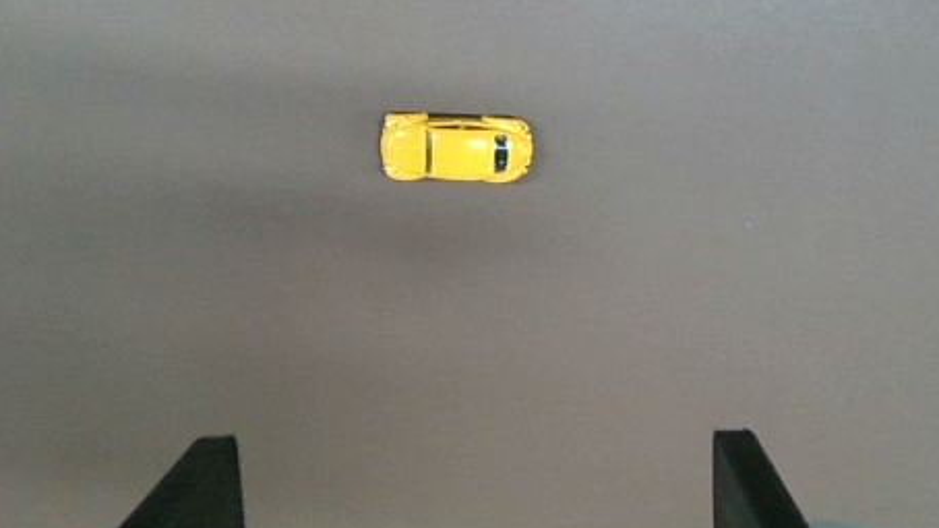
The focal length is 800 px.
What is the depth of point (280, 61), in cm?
57.6
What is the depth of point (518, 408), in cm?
61.1
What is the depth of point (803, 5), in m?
0.548
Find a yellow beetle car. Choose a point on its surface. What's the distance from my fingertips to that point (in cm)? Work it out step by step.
Where the fingertips would meet: pixel (479, 444), depth ~ 16.4 cm
Yellow beetle car: pixel (425, 148), depth ~ 53.4 cm
Forward = object depth - fingertip depth = 53.4 - 16.4 = 37.0 cm
Right of the fingertips ~ -6.1 cm
Down from the fingertips ~ -6.3 cm
Distance = sqrt(forward**2 + right**2 + down**2) = sqrt(37.0**2 + (-6.1)**2 + (-6.3)**2) = 38.0 cm
